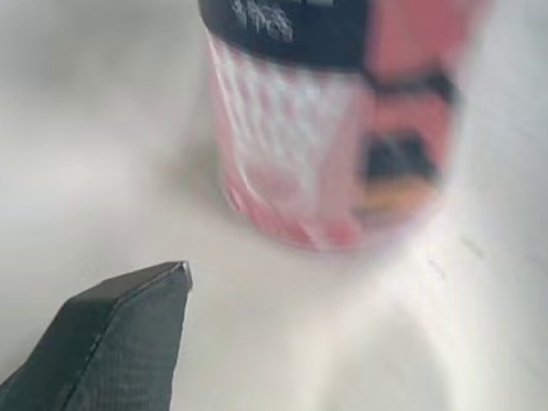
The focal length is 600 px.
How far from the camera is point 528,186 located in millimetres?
167

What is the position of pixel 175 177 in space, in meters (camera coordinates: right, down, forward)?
(-0.026, -0.007, 0.169)

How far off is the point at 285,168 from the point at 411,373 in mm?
53

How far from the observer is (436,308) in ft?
0.453

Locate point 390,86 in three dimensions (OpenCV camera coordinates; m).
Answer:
(0.023, -0.023, 0.116)

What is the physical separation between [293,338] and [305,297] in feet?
0.038

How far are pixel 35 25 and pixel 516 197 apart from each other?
0.560 feet

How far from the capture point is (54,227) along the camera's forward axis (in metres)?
0.157

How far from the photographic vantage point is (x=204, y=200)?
16.3 cm

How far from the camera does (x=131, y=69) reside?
0.204 m

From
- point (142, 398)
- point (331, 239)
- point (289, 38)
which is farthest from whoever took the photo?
point (331, 239)

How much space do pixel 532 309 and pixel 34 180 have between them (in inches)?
5.23

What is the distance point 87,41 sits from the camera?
214mm

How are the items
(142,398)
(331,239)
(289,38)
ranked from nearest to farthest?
(142,398) → (289,38) → (331,239)

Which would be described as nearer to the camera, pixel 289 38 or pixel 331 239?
pixel 289 38

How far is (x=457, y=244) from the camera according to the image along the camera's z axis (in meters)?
0.152

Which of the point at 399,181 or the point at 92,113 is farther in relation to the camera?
the point at 92,113

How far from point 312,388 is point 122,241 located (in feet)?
0.201

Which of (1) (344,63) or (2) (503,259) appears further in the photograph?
(2) (503,259)

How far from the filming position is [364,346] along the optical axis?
13.1 cm

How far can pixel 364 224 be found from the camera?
0.477ft

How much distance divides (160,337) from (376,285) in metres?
0.068

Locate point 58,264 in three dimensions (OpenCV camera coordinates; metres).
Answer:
(-0.051, 0.014, 0.148)
